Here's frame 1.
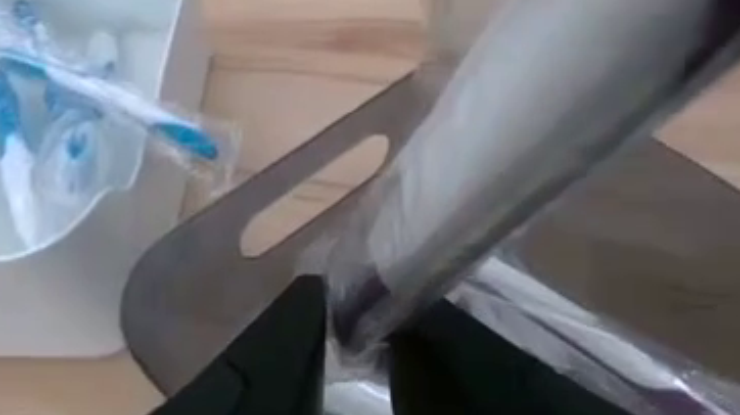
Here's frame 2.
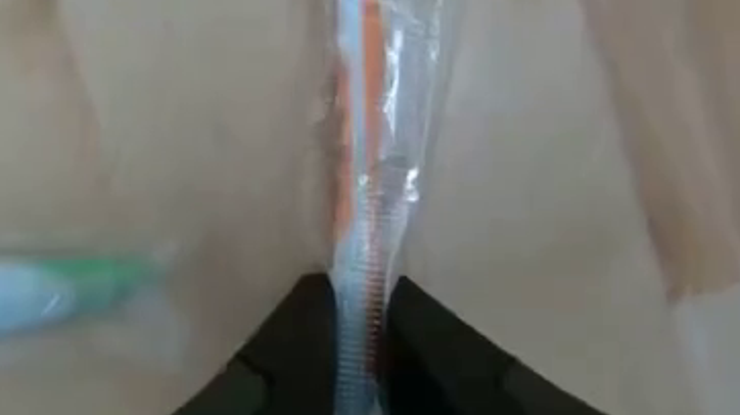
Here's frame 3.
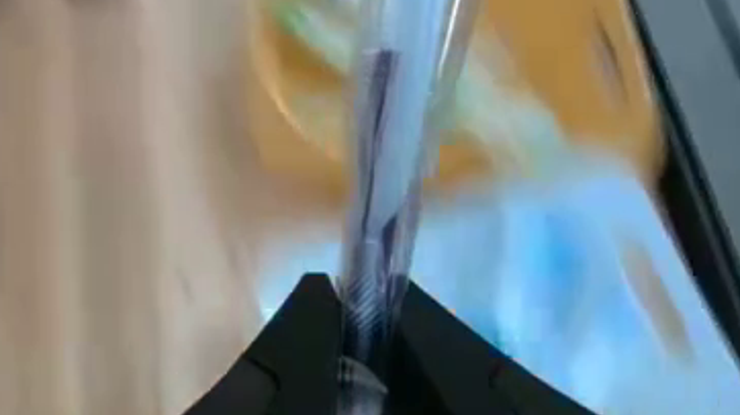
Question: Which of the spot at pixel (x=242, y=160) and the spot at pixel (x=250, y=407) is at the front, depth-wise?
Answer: Going with the spot at pixel (x=250, y=407).

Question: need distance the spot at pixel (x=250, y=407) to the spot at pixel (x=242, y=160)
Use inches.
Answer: 11.4 in or so.

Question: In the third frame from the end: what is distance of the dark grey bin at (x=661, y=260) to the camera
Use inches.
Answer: Around 10.0 in.

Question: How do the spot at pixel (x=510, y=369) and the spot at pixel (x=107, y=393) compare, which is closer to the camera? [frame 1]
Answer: That's the spot at pixel (x=510, y=369).

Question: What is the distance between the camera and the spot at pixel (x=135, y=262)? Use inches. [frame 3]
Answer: I'd say 12.0 in.

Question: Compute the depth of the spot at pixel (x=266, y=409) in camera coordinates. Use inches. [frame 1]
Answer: Close to 2.5 in.

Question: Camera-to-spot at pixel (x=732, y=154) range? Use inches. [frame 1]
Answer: That's 11.1 in.

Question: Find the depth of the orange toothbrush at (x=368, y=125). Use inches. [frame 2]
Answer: Depth: 3.8 in.

